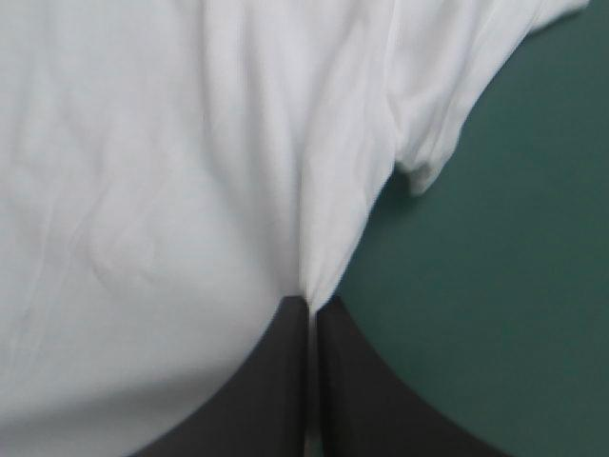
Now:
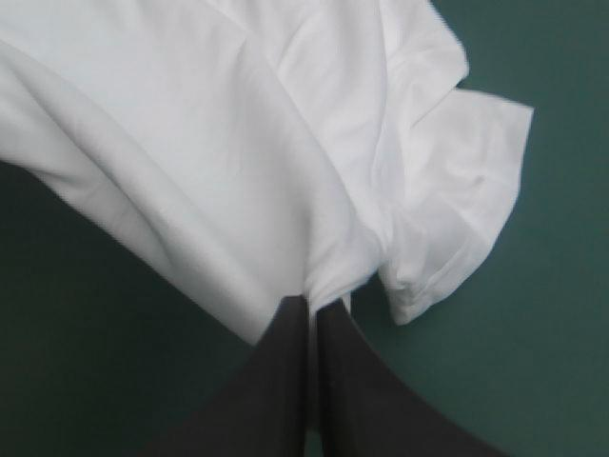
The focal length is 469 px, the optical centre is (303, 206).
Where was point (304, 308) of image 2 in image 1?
on the gripper
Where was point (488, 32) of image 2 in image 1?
out of view
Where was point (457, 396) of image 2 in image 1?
[461, 332]
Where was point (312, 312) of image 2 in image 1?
on the gripper
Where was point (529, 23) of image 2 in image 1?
out of view
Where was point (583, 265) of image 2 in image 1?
[583, 176]
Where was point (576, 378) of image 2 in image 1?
[586, 297]
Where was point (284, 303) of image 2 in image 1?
on the gripper
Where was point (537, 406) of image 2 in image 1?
[547, 331]
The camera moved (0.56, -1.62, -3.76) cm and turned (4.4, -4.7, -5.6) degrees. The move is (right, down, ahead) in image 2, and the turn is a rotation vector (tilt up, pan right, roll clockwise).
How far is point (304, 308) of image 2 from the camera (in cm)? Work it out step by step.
Same point in image 1: it moves with the camera, so can't triangulate
Depth ≈ 10.9 cm
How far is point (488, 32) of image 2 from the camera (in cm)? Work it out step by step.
Same point in image 1: out of view, so can't triangulate
Depth ≈ 34.6 cm
